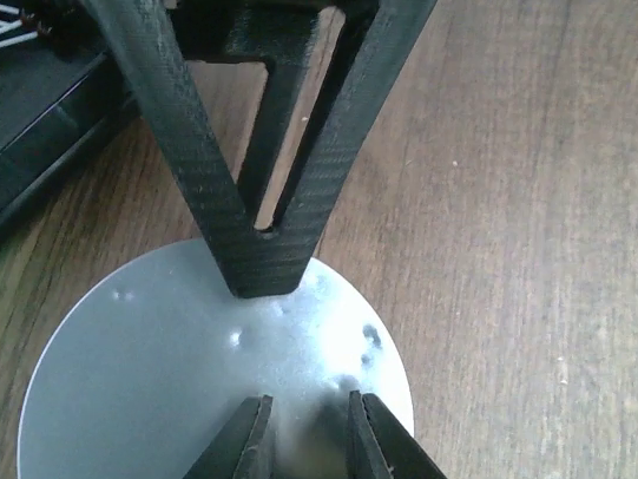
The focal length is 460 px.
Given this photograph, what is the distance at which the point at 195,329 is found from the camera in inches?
4.03

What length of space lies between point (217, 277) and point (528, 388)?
0.149 meters

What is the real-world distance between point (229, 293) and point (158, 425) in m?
0.032

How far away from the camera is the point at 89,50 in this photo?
0.821 feet

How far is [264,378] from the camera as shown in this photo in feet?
0.325

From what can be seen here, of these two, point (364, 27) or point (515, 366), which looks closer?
point (364, 27)

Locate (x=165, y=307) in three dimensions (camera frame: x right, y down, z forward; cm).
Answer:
(-3.5, 1.5, 10.4)

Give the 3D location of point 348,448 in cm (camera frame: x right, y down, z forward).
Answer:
(0.6, 4.3, 9.4)

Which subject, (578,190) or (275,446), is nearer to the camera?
(275,446)

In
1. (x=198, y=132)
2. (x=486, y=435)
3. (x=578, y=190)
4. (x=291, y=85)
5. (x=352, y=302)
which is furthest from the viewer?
(x=578, y=190)

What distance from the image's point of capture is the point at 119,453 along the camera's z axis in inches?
3.73

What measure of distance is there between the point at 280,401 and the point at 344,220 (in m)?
0.129

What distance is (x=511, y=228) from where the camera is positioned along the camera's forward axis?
210 mm

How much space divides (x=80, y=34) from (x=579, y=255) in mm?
278

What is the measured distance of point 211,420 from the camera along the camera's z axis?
9.7cm

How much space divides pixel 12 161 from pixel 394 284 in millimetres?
171

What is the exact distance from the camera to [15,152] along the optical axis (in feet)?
0.623

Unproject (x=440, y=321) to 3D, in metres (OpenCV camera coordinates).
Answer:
(0.053, 0.036, 0.201)

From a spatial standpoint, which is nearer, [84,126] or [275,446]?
[275,446]

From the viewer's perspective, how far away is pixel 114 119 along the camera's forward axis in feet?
0.676

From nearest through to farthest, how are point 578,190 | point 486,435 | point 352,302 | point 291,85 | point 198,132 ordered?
point 198,132
point 352,302
point 291,85
point 486,435
point 578,190

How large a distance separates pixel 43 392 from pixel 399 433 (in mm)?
76

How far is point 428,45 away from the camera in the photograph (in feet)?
0.785
